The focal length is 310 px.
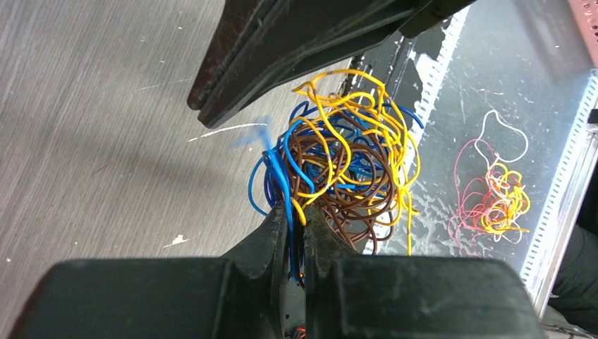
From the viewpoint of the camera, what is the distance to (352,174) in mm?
166

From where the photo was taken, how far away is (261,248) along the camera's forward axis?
88 millimetres

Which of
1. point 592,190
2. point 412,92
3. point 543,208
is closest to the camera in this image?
point 412,92

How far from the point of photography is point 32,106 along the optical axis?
0.778 ft

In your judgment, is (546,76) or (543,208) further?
(543,208)

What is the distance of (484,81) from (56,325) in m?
0.533

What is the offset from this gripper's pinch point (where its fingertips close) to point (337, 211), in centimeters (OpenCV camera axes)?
(2.3, 0.3, 1.0)

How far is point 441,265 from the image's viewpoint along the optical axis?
3.4cm

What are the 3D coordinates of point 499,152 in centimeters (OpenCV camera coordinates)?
(31.7, -3.0, 47.7)

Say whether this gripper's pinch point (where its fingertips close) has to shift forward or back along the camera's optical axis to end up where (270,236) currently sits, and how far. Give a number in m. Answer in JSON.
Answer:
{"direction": "back", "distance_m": 0.051}

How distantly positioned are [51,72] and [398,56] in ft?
1.161

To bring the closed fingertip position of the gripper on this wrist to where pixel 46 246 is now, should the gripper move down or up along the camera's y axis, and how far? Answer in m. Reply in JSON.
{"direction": "down", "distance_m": 0.045}

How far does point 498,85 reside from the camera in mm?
460

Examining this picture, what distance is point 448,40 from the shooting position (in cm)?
40.7

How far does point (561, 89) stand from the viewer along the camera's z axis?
0.530 meters

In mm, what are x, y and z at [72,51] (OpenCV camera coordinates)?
(-182, -97, 244)

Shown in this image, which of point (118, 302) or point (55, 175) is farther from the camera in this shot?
point (55, 175)

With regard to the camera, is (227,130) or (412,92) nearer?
(227,130)

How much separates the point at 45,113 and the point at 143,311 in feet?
0.943

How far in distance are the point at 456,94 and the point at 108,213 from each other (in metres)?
0.444

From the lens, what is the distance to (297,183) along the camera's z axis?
0.140 m

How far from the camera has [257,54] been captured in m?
0.083

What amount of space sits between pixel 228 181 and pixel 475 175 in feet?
1.218

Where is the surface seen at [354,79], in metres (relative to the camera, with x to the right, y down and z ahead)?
(0.065, -0.108, 0.357)

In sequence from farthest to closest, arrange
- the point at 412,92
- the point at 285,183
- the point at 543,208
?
the point at 543,208 → the point at 412,92 → the point at 285,183

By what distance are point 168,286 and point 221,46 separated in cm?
7.2

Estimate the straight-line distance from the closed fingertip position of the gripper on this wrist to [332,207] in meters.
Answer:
0.019
